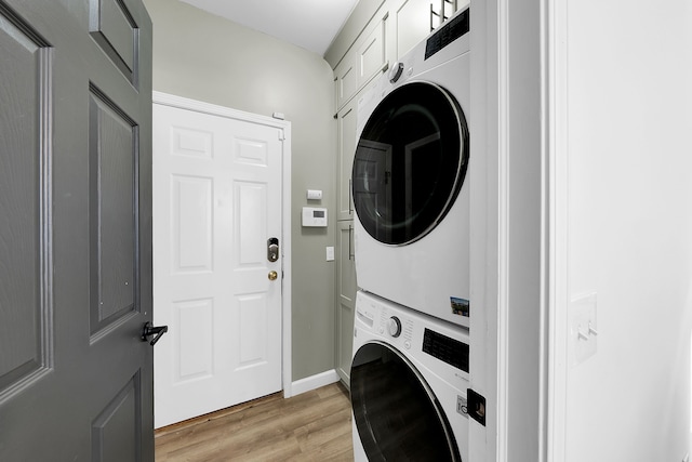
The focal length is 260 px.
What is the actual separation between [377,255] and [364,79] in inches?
50.8

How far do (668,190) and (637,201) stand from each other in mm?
224

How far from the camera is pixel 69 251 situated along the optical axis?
50 centimetres

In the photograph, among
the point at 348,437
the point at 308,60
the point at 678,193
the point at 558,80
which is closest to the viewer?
the point at 558,80

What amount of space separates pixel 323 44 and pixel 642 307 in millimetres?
2258

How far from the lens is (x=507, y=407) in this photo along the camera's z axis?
0.41 meters

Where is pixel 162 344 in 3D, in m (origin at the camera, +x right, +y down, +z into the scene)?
(-1.10, 0.68, 1.56)

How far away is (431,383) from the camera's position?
67 cm

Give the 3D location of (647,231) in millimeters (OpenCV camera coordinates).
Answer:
(731, 0, 635)

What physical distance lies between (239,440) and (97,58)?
183cm

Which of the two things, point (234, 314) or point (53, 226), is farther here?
point (234, 314)

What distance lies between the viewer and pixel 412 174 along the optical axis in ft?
2.53

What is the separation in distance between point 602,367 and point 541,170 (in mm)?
463

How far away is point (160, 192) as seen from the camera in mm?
1555

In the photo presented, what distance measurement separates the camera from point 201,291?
5.45ft

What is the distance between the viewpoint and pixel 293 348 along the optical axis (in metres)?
1.95

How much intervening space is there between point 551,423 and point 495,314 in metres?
0.16

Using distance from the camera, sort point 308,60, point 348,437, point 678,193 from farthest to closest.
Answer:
point 308,60 → point 348,437 → point 678,193

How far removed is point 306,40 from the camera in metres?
1.92

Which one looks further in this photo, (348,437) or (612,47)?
(348,437)

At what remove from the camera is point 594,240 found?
486mm

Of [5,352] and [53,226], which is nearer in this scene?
[5,352]

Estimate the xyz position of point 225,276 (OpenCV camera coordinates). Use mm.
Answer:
(-797, 300, 1728)
